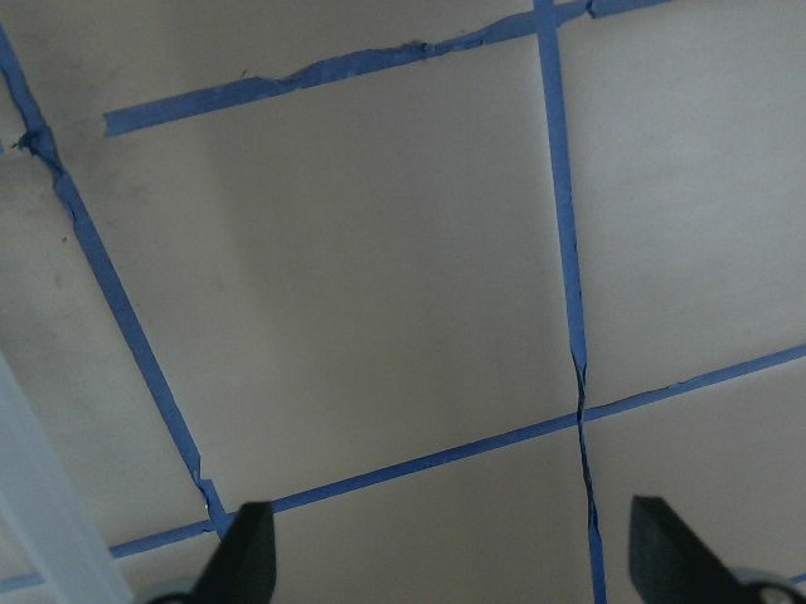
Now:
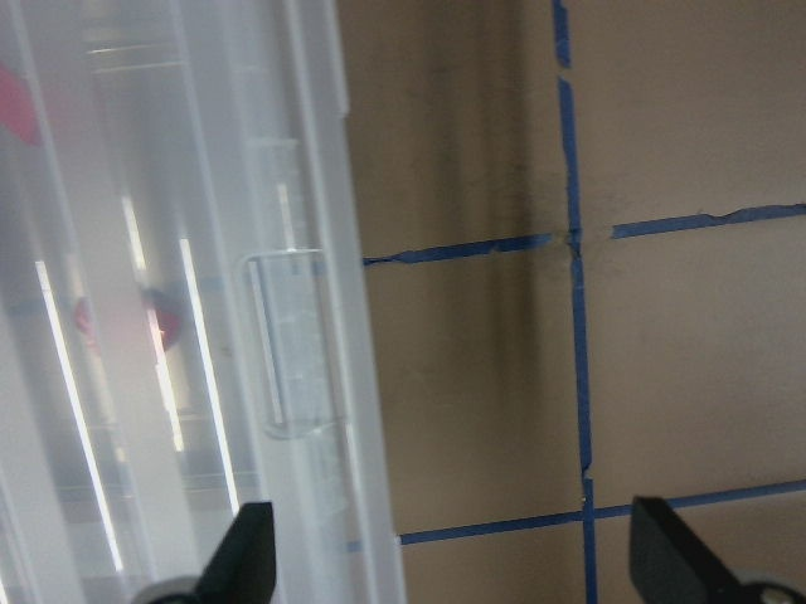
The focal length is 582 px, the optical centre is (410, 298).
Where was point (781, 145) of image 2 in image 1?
out of view
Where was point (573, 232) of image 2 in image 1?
[36, 133]
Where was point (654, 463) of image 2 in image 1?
[292, 446]
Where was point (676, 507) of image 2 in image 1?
[342, 493]
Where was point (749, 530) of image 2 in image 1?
[449, 501]
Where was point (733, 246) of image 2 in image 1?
[318, 125]
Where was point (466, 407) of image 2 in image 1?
out of view
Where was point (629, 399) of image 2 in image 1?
[225, 371]
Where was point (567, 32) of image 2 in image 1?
out of view
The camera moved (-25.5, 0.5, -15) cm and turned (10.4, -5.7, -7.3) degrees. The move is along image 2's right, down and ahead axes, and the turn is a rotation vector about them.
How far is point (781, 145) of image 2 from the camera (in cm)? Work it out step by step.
Same point in image 1: out of view, so can't triangulate
Depth ≈ 42.7 cm
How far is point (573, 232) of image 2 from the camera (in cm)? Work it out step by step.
Same point in image 1: (36, 133)
Lens distortion: small
Without the rotation = (36, 133) rotated by (-10.4, 5.7, 7.3) degrees = (140, 210)
Shift in x = 140 − 573 = -433 px
Pixels from centre = 140 − 410 = -270 px
Depth = (focal length × move right − pixels from centre × move ahead) / shift = (582 × (-25.5) − (-270) × (-15)) / (-433) = (-14841 − 4050) / (-433) = -18891 / (-433) = 43.6 cm
